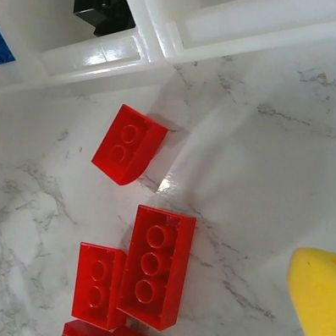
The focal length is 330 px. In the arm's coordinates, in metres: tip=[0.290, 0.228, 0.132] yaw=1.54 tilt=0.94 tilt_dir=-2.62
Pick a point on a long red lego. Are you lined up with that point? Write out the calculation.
Long red lego: pixel (157, 266)
Going straight down, the gripper lands at: (250, 257)
Offset right in the picture ≈ -0.049 m
Offset up in the picture ≈ -0.006 m
Picture right, in the arm's axes = (cos(yaw), sin(yaw)) = (cos(1.54), sin(1.54)) = (0.031, 1.000)
Picture up, in the arm's axes = (-sin(yaw), cos(yaw)) = (-1.000, 0.031)
Move = offset right × picture right + offset up × picture up = -0.049 × (0.031, 1.000) + (-0.006) × (-1.000, 0.031) = (0.004, -0.049) m
Target = tip + move = (0.290, 0.228) + (0.004, -0.049) = (0.294, 0.179) m
Distance to move = √(0.004² + (-0.049)²) = 0.049 m
Lined up (within 0.02 m)? 0.049 ≥ 0.02, so no
